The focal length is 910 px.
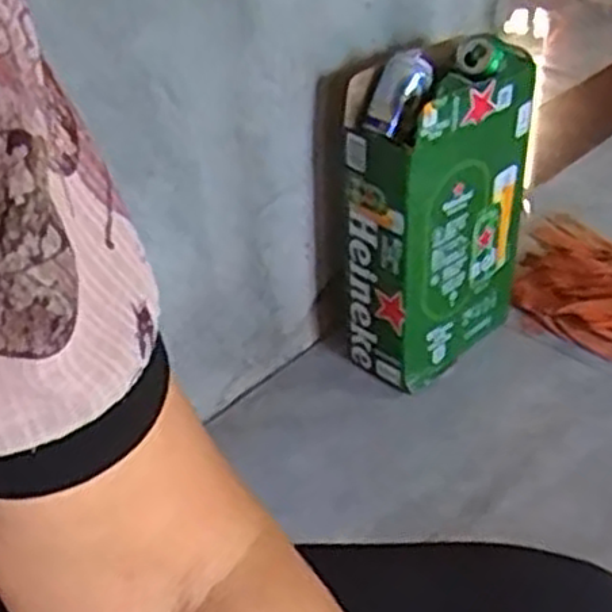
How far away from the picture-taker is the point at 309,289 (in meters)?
1.432

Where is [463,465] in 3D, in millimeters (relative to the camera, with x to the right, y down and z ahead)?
(229, 231, 1317)

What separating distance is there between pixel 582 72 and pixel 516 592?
234.1 cm

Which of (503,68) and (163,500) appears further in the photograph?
(503,68)

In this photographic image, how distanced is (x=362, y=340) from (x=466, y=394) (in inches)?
7.13

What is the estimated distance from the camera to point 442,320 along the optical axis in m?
1.371

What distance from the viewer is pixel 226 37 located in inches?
43.23

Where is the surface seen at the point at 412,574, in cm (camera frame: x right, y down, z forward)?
(5.8, 14.6, 49.4)

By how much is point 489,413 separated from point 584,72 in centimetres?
155.7

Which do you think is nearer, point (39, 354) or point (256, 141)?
point (39, 354)

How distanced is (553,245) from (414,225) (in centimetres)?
56.2

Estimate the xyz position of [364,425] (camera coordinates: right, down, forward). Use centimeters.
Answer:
(9.0, 18.2, 138.2)

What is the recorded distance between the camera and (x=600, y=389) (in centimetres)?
136.3

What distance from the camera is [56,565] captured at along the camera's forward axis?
0.297m

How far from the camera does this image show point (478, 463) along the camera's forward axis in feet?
4.302

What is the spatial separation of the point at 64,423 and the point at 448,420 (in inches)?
45.78

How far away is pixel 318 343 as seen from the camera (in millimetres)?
1452

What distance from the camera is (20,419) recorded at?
0.816 feet

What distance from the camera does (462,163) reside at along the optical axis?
1218mm

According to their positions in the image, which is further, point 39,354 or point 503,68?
point 503,68

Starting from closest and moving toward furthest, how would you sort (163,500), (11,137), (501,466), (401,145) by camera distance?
(11,137)
(163,500)
(401,145)
(501,466)

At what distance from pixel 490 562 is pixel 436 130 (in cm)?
73.6

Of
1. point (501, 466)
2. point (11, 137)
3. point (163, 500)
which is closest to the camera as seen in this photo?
point (11, 137)
